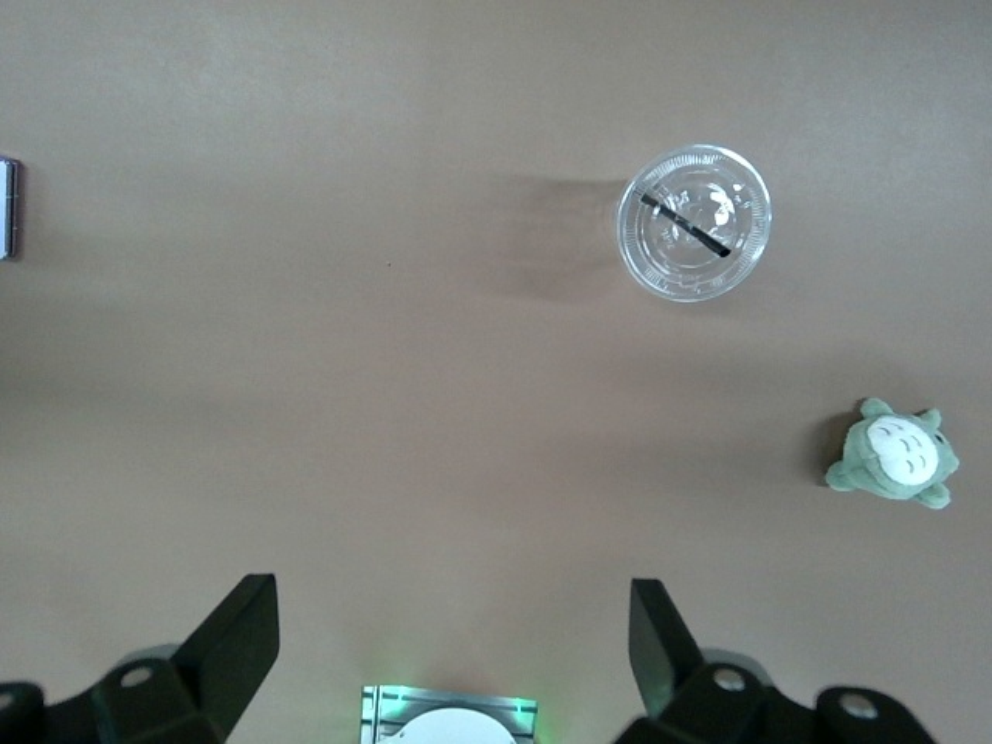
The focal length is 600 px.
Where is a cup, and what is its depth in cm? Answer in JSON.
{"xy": [696, 223], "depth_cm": 38.4}
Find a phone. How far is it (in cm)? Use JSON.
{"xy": [8, 208], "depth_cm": 50.4}
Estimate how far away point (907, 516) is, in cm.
59.8
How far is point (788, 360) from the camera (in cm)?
55.2
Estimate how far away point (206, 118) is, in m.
0.49
